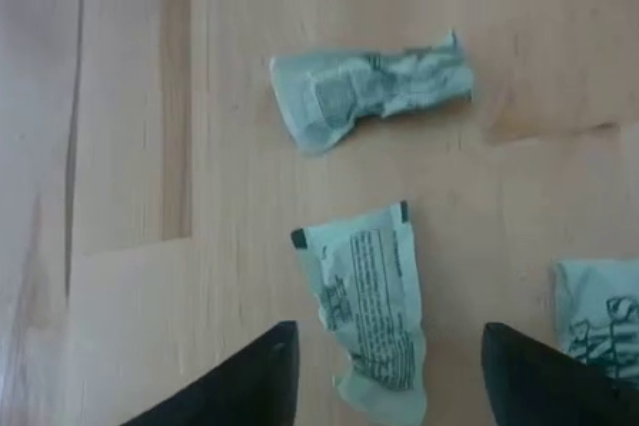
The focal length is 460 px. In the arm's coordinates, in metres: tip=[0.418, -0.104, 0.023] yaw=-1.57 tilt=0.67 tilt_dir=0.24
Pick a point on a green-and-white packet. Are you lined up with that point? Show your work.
Green-and-white packet: at (356, 252)
Going straight down, the gripper lands at: (393, 342)
Gap right in the image ≈ -0.009 m
Gap up in the image ≈ 0.023 m
Image right, in the arm's axes = (cos(yaw), sin(yaw)) = (cos(-1.57), sin(-1.57)) = (0.001, -1.000)
Image up, in the arm's axes = (-sin(yaw), cos(yaw)) = (1.000, 0.001)
Move = gap right × image right + gap up × image up = -0.009 × (0.001, -1.000) + 0.023 × (1.000, 0.001) = (0.023, 0.009) m
New position = tip + move = (0.418, -0.104) + (0.023, 0.009) = (0.441, -0.095) m
Distance to move = √(0.023² + 0.009²) = 0.025 m
Lined up (within 0.02 m)? 0.025 ≥ 0.02, so no
